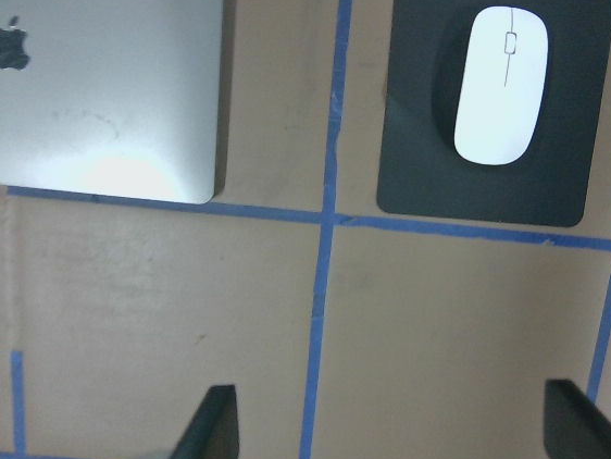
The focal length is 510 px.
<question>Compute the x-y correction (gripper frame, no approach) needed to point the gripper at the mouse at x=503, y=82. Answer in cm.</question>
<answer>Go 9.7cm to the right and 12.7cm up.</answer>
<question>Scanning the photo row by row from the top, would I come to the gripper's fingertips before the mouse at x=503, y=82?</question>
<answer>No.</answer>
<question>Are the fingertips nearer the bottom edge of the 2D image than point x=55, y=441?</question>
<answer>No.</answer>
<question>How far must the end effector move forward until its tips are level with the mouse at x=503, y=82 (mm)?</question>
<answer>216mm forward.</answer>
